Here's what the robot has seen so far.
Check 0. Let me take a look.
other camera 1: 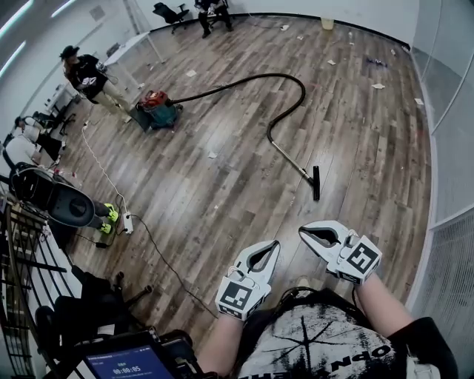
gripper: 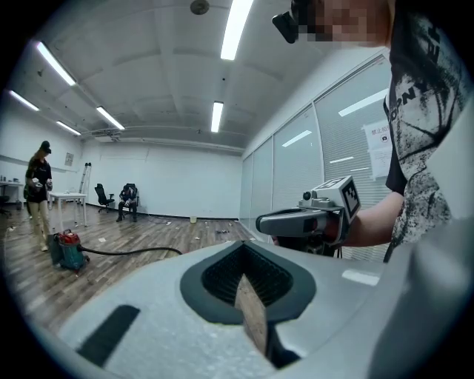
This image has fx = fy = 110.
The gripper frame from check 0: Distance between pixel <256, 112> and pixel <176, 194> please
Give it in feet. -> roughly 12.9 feet
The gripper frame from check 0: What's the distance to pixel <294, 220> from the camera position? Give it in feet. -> roughly 0.5 feet
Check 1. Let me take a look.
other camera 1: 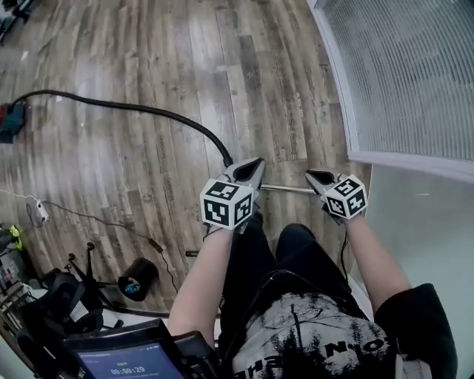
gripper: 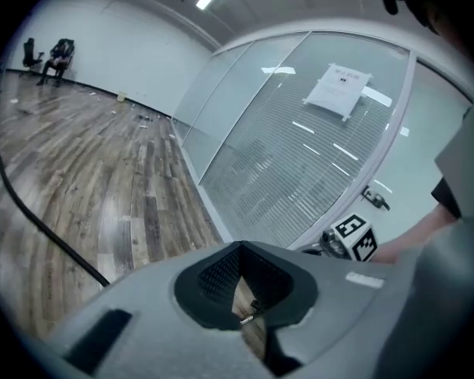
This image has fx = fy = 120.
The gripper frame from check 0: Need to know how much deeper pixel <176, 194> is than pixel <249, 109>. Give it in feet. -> roughly 2.6 feet
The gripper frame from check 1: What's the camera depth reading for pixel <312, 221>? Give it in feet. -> roughly 2.0 feet
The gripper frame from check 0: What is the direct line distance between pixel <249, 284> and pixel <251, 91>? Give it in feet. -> roughly 12.9 feet
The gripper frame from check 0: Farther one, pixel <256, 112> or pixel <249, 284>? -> pixel <256, 112>
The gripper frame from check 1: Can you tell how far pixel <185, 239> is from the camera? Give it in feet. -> roughly 2.5 feet
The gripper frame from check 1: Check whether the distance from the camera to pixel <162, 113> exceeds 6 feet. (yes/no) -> yes
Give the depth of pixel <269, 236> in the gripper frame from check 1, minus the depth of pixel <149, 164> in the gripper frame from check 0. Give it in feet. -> -9.1 feet
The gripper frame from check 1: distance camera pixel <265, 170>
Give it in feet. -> roughly 2.8 feet
